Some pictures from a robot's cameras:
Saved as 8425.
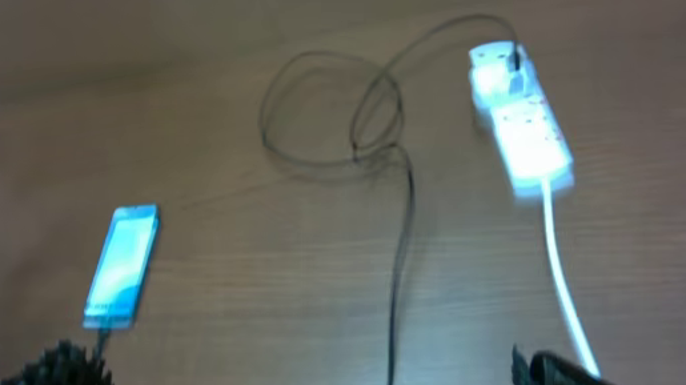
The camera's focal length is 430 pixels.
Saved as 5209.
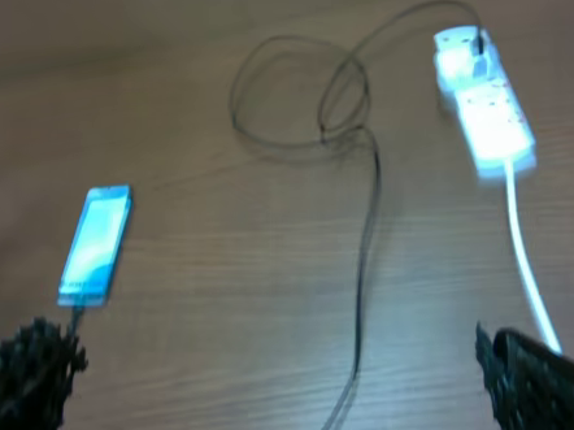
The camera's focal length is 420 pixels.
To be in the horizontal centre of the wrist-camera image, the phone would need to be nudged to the right.
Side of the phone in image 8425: left.
